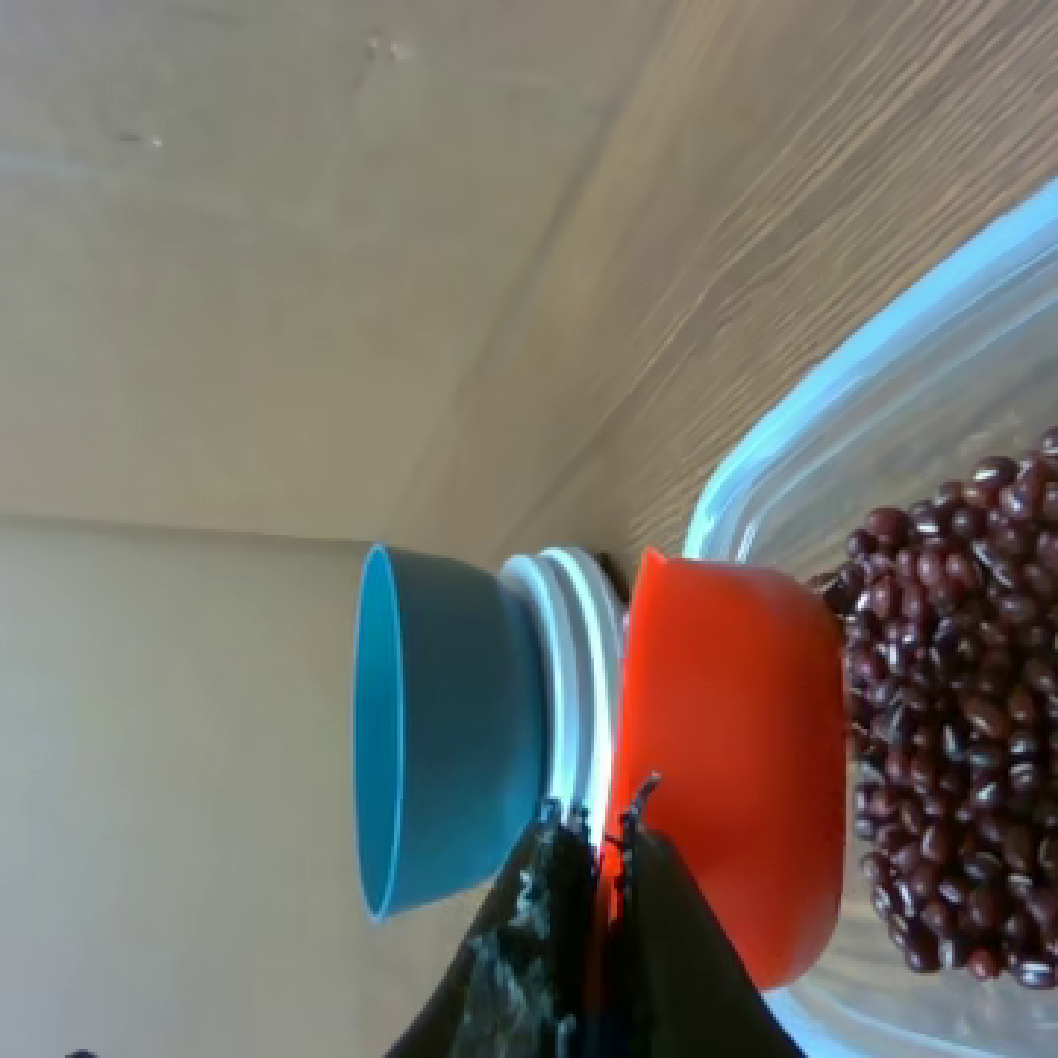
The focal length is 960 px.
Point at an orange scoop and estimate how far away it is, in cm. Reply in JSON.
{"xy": [730, 642], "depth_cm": 12.2}
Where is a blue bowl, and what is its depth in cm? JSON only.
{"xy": [448, 674], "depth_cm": 37.8}
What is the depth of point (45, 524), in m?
1.09
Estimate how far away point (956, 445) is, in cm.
17.0
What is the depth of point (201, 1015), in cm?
106.3
